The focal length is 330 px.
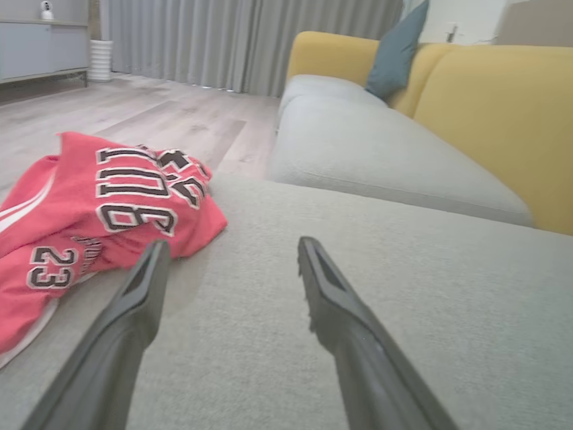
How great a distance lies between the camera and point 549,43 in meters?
1.388

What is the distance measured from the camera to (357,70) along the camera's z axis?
270.0 cm

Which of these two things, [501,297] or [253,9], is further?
[253,9]

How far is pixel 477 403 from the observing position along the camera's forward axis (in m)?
0.243

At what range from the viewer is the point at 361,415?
2.50 inches

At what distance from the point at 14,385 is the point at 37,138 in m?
1.716

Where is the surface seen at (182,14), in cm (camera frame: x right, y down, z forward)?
(-110.6, -216.0, 337.6)

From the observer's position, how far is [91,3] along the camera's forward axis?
2.740m

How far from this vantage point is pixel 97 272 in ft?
0.874

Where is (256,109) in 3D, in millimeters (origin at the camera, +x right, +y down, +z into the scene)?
(-271, -961, 2981)

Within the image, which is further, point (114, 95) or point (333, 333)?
point (114, 95)

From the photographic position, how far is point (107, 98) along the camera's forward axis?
7.898ft

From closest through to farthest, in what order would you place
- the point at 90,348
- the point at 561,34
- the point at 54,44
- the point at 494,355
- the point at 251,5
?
the point at 90,348 → the point at 494,355 → the point at 561,34 → the point at 54,44 → the point at 251,5

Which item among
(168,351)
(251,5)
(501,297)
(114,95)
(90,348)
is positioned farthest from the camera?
(251,5)

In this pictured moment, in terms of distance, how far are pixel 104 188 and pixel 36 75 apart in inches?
101.13

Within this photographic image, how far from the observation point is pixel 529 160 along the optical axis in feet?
2.890

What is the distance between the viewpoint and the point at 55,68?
2.191 m

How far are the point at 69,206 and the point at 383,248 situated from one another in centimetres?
31.9

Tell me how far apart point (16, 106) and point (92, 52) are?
1229mm

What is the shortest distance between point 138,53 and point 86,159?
404.2 cm

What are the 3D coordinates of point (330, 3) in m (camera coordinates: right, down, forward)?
(0.438, -2.127, 3.382)

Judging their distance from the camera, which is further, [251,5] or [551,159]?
[251,5]

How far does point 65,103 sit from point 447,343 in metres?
2.627
